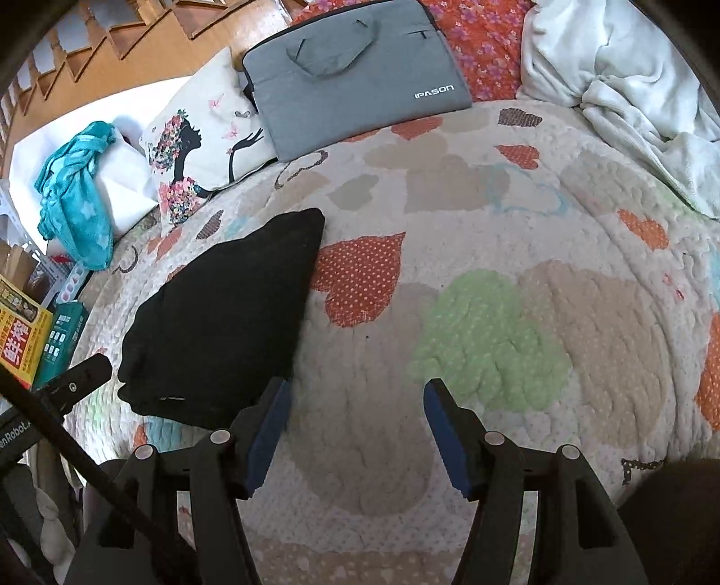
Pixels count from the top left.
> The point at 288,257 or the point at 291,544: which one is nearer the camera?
The point at 291,544
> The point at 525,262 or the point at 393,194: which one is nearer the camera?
The point at 525,262
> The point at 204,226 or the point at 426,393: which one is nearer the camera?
The point at 426,393
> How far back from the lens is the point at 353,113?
Approximately 15.5 inches
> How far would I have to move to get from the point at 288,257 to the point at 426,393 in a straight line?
Approximately 6.2 inches
